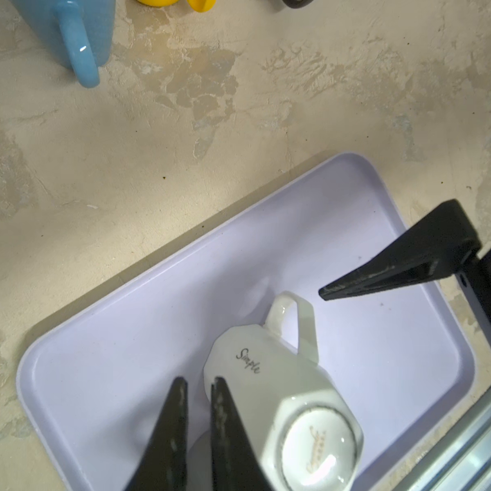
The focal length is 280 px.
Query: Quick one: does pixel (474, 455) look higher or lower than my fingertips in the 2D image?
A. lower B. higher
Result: A. lower
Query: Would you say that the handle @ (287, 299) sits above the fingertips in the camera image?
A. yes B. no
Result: A. yes
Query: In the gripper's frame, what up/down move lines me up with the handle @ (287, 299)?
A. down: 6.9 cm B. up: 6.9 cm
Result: A. down: 6.9 cm
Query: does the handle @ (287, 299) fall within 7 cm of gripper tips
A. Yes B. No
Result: B. No
